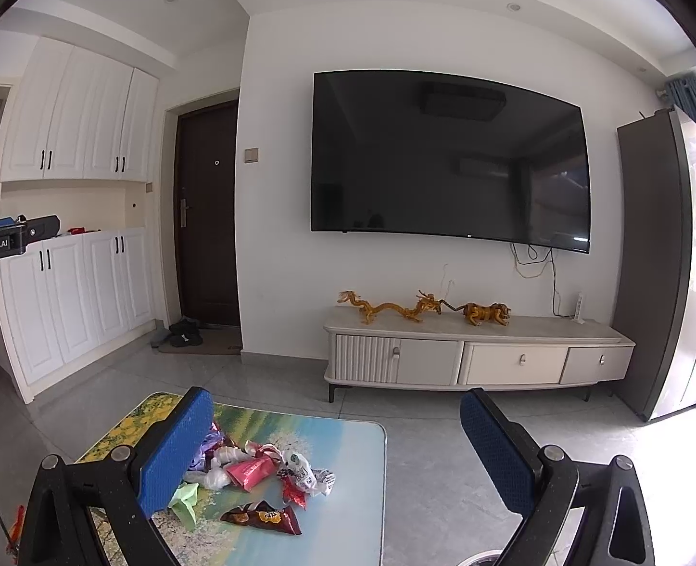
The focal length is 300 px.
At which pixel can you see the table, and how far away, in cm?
[342,524], 31.7 cm

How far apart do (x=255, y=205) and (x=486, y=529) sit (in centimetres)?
181.5

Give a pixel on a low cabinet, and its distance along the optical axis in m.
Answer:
[476,356], 1.253 m

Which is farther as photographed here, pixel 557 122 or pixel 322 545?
pixel 557 122

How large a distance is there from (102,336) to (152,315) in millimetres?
627

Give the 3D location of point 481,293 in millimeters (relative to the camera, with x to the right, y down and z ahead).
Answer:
(713, 46, 1475)

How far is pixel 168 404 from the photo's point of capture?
57.4 cm

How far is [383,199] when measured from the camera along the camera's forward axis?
1.40 m

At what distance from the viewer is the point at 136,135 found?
1.80 m

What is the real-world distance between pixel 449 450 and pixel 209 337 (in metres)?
1.93

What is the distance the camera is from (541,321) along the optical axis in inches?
55.09

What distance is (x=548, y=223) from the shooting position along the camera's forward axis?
51.06 inches

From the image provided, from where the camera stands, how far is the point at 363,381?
4.397ft

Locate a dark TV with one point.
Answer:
(448, 159)

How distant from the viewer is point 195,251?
93.25 inches

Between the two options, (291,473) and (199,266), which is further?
(199,266)

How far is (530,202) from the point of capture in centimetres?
129.3

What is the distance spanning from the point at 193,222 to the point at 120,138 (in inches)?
41.15

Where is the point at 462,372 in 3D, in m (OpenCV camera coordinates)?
(0.542, 0.410, 1.276)

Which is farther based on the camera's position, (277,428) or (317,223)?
(317,223)
